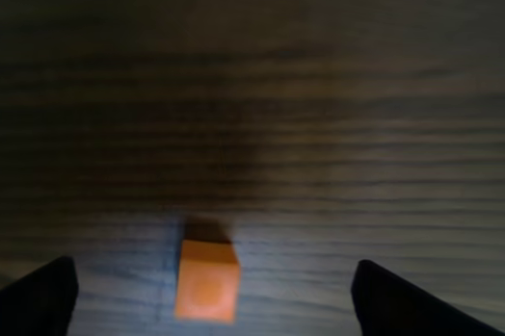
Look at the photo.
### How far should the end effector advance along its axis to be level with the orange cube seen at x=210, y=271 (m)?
The orange cube seen at x=210, y=271 is 0.026 m ahead.

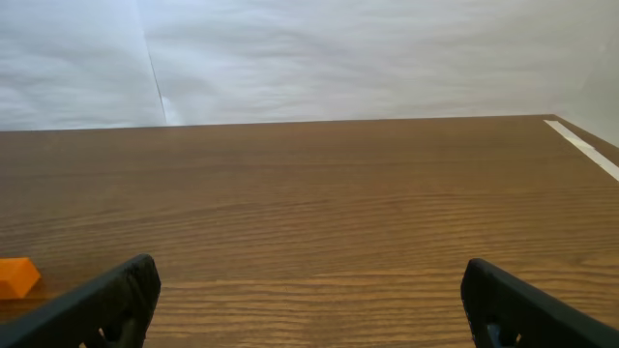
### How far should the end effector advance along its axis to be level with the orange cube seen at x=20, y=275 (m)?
The orange cube seen at x=20, y=275 is 0.105 m ahead.

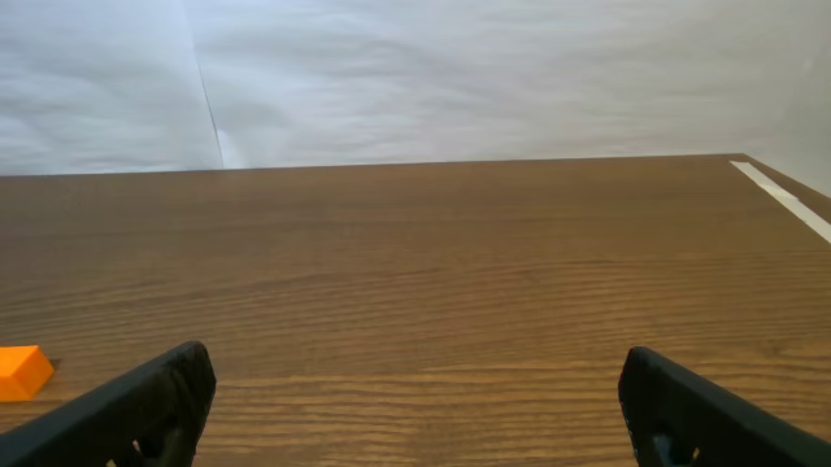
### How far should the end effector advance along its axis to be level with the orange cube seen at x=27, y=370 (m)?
The orange cube seen at x=27, y=370 is 0.105 m ahead.

